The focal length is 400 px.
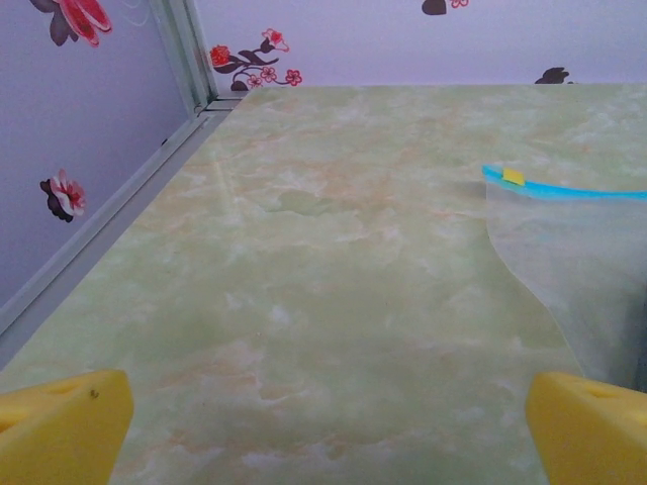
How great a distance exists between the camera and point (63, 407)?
0.073m

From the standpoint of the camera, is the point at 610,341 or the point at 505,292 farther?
the point at 505,292

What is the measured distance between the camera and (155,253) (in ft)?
0.836

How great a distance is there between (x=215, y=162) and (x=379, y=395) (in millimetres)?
242

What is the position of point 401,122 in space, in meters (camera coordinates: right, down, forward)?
(0.070, -0.107, 0.355)

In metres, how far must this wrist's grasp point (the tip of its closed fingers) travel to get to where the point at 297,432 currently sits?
0.083

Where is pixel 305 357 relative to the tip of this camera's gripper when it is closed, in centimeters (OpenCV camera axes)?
(-0.9, 2.5, 9.2)

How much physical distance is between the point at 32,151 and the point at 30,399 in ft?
1.014

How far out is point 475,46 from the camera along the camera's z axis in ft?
1.352

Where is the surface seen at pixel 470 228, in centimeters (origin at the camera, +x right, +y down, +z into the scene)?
(9.0, -0.8, 24.2)

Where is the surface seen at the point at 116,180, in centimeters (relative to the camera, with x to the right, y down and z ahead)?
(-20.7, -6.2, 39.5)

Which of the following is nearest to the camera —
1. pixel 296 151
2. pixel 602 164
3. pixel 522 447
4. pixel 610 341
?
pixel 522 447

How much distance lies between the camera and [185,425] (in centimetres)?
16.8

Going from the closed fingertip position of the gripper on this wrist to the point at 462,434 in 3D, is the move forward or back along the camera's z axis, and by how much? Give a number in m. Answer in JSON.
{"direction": "forward", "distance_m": 0.059}

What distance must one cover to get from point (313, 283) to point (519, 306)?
106 mm

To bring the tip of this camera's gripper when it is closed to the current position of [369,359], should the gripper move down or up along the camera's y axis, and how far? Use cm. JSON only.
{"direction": "down", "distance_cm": 2.4}

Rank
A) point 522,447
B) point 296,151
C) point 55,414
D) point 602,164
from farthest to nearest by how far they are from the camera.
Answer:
point 296,151 > point 602,164 > point 522,447 > point 55,414

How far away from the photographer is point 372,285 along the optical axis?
0.710 feet

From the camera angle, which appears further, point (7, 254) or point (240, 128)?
point (240, 128)

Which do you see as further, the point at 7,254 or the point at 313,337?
the point at 7,254

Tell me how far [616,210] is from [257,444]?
0.244m

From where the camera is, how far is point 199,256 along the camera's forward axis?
0.249 m

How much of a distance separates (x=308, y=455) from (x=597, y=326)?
0.144 metres

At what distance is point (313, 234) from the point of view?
9.96 inches

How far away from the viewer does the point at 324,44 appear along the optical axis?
444mm

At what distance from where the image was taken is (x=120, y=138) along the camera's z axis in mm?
395

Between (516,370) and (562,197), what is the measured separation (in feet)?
0.455
